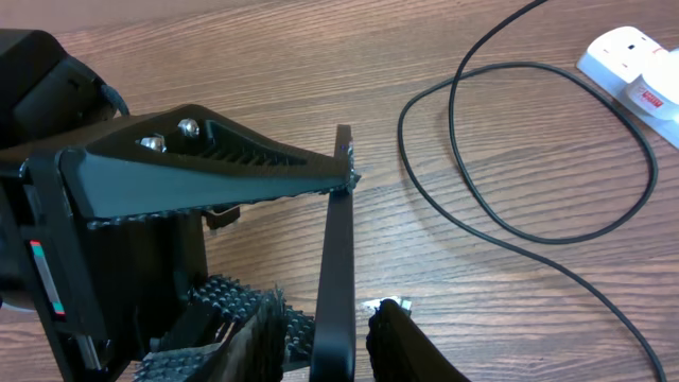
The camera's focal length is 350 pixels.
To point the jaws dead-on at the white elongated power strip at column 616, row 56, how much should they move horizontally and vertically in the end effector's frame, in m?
0.277 m to the right, 0.051 m up.
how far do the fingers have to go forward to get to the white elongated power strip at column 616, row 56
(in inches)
11.5 in.
